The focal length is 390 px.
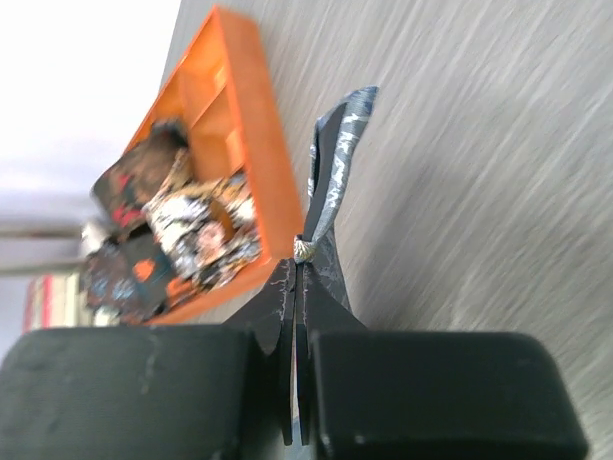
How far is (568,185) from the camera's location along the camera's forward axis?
18.7 cm

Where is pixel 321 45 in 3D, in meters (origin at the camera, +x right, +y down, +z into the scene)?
(0.013, -0.154, 0.325)

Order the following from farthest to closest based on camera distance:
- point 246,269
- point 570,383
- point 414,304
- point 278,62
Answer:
point 278,62 > point 246,269 > point 414,304 > point 570,383

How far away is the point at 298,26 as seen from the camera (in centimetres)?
34.8

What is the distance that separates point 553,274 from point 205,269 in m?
0.23

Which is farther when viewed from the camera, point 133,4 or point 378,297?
point 133,4

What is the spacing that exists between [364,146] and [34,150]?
0.52 m

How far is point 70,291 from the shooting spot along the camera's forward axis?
53.5 cm

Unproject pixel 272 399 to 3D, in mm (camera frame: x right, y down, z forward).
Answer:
(-5, 25, 57)

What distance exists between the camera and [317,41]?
0.33 metres

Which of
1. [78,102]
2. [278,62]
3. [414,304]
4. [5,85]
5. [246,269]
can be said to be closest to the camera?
[414,304]

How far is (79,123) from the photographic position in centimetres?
57.5

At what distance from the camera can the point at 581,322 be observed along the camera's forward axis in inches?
7.36

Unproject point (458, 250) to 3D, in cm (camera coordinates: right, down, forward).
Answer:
(9.0, 1.2, 23.1)

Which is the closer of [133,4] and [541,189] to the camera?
[541,189]

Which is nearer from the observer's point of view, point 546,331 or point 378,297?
point 546,331

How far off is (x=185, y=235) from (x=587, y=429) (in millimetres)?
276

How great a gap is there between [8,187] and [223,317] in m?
0.41

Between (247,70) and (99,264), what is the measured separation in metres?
0.28

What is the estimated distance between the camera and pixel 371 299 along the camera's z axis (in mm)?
283

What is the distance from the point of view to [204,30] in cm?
39.1

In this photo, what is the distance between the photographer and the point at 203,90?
434mm
